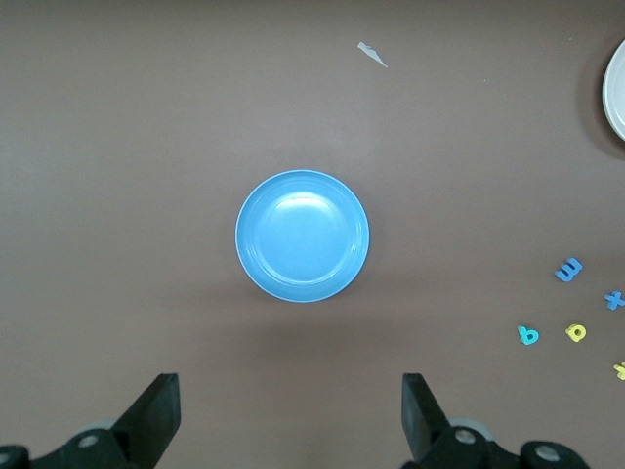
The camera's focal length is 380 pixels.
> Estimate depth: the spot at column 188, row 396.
605mm.
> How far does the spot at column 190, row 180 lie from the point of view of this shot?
572mm.
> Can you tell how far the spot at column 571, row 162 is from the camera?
575mm.
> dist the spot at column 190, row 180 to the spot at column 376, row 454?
530mm.
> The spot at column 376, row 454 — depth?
616mm.
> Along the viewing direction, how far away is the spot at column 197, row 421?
610mm.
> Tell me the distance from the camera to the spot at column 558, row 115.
567mm.
